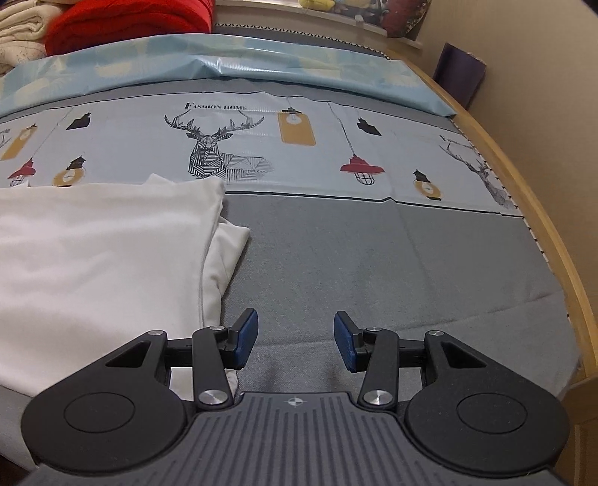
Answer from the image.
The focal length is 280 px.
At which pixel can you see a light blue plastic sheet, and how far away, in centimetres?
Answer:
column 224, row 63, 56.3 centimeters
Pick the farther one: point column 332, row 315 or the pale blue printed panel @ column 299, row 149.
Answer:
The pale blue printed panel @ column 299, row 149.
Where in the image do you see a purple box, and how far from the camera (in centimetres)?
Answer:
column 464, row 71, 87.3 centimeters
